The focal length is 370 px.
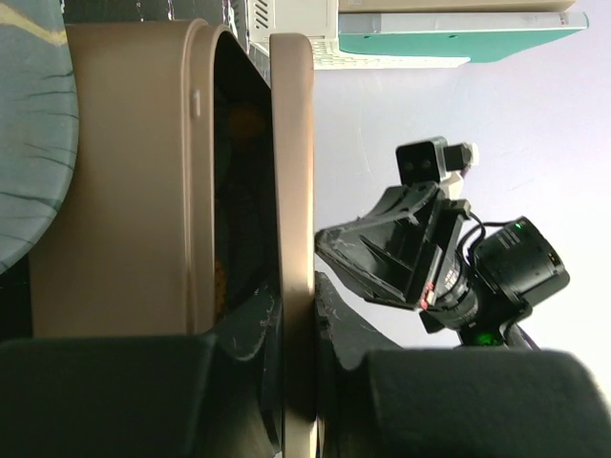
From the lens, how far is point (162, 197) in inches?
4.20

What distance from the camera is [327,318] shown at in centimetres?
9.6

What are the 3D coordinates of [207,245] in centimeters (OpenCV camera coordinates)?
(-2.9, 0.4, 10.8)

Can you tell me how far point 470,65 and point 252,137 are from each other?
1.610 feet

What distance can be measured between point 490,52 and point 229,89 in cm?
41.8

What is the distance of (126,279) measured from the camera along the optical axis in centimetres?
11.0

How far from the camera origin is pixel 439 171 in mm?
325

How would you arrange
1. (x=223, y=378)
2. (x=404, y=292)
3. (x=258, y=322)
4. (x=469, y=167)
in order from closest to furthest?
1. (x=223, y=378)
2. (x=258, y=322)
3. (x=404, y=292)
4. (x=469, y=167)

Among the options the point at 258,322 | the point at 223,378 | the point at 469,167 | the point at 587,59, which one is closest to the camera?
the point at 223,378

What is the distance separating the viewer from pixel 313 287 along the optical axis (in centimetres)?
11.1

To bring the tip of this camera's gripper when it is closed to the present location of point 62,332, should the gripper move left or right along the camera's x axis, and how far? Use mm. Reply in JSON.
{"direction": "left", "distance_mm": 73}

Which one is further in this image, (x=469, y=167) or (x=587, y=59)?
(x=587, y=59)

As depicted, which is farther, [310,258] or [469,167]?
[469,167]

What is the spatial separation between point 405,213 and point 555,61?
50.8 centimetres

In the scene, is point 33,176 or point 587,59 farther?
point 587,59

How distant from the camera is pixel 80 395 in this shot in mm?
32

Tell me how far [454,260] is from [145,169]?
0.871 ft

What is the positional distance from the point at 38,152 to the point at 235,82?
0.11 metres

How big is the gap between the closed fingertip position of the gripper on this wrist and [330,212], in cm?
54.1

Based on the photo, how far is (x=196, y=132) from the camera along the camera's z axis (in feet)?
0.35

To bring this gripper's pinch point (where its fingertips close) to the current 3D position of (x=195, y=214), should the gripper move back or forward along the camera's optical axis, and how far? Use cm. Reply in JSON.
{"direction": "back", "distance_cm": 4.2}

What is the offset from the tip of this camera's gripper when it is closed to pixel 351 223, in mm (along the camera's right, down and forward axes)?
(33, -25, 106)

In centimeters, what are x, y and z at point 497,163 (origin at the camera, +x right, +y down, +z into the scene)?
(32.7, -11.8, 63.4)

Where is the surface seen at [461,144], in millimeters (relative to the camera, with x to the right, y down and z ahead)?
(138, -78, 330)

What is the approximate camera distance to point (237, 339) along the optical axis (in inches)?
3.19

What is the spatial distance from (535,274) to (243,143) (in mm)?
263

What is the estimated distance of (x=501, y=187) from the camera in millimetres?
645
